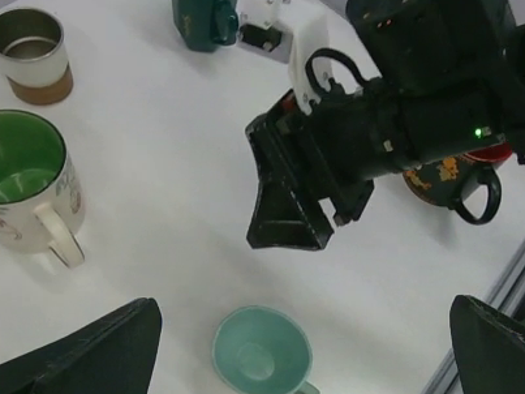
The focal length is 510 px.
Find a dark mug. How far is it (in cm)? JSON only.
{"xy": [444, 184], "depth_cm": 61.7}
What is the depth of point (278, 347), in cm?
51.8
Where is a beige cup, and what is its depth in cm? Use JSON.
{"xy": [25, 35], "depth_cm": 57.4}
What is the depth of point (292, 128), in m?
0.331
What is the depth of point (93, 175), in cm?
58.1
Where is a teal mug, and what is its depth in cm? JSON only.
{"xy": [262, 355], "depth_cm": 52.8}
